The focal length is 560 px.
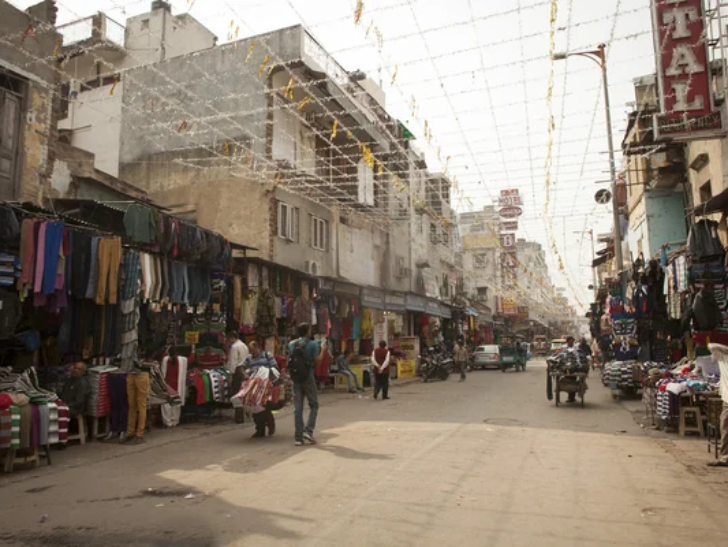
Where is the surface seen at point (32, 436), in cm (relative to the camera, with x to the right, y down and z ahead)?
(-462, 227, 783)

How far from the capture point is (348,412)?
13.9 meters

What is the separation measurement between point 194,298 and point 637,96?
700 inches

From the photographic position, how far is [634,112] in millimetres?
18733

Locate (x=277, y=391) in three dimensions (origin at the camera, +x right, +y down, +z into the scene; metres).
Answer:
(-1.55, 2.13, 10.06)

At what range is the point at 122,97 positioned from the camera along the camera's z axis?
892 inches

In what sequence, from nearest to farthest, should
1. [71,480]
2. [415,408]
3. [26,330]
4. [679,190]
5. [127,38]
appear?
1. [71,480]
2. [26,330]
3. [415,408]
4. [679,190]
5. [127,38]

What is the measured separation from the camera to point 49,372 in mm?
10034

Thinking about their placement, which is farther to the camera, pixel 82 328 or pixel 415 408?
pixel 415 408

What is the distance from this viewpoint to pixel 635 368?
51.4 feet

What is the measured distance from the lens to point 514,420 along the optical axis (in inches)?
466

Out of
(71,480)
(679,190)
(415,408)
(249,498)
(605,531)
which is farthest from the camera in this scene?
(679,190)

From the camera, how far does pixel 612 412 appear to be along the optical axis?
44.1ft

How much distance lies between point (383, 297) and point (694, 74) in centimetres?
1613

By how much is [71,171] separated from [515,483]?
44.9ft

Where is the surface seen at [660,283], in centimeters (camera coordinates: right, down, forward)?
(766, 27, 1419)

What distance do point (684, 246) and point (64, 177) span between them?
14.8 metres

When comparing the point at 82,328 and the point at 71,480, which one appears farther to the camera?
the point at 82,328

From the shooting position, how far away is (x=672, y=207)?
19.4m

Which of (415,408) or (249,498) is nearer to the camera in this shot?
(249,498)

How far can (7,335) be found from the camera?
8.82 m

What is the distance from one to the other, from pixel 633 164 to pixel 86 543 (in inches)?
918

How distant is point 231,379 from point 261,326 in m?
4.26
